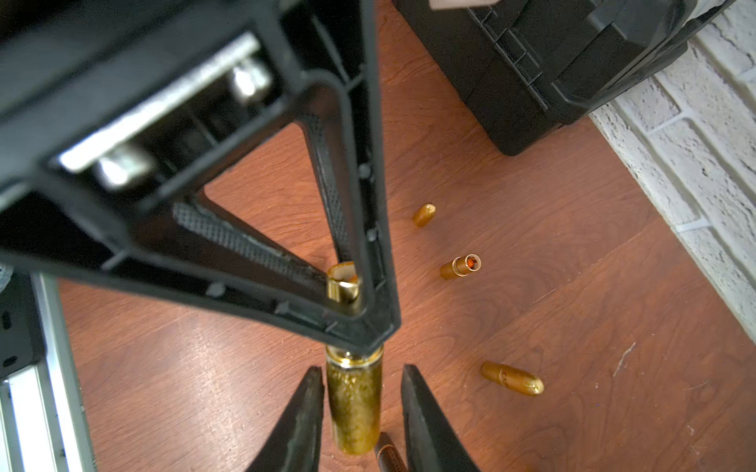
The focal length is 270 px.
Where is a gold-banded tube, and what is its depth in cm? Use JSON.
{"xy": [516, 379], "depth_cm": 24.0}
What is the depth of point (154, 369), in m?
0.254
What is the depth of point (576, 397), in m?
0.297
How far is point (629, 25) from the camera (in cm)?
21.2
